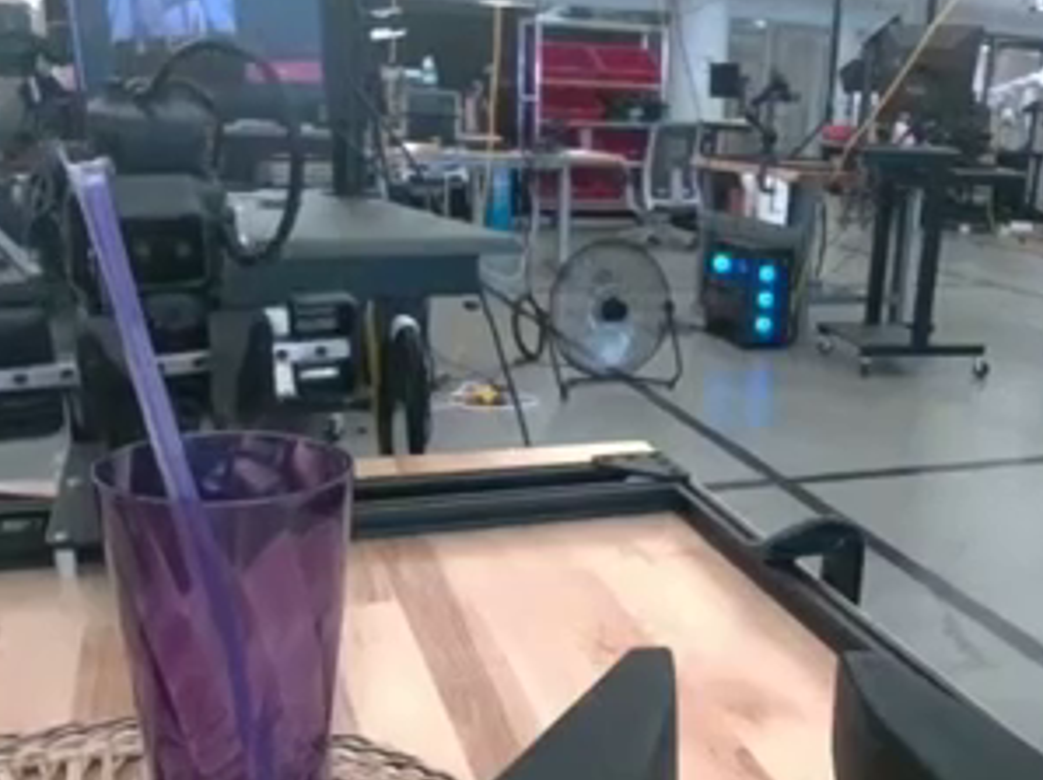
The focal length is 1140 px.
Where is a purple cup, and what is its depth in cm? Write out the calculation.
Location: (239, 753)
Endpoints: (131, 657), (337, 657)
Size in the image = 337 - 131 = 206 px
Actual size ~ 6.9 cm
Depth = focal length * actual size / size in the image = 1140 * 6.9 / 206 = 38.2 cm
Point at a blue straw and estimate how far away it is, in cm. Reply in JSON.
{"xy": [232, 655], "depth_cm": 38.4}
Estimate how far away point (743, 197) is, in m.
5.61
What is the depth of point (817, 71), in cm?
583.6
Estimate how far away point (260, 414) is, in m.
0.58
